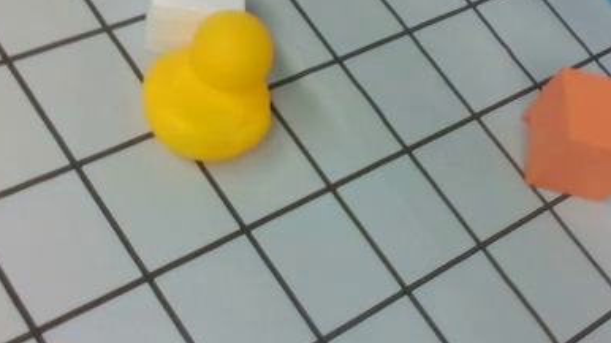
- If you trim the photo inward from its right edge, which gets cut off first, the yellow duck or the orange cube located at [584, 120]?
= the orange cube
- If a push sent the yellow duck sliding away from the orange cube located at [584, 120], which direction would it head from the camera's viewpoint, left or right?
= left
